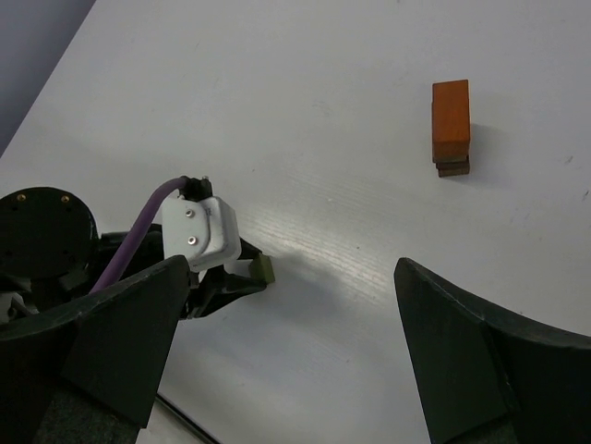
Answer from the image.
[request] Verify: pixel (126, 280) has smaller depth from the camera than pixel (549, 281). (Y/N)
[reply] Y
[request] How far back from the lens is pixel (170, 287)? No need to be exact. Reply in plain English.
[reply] It's roughly 5 inches from the lens.
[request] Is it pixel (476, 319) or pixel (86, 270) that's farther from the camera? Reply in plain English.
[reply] Pixel (86, 270) is farther.
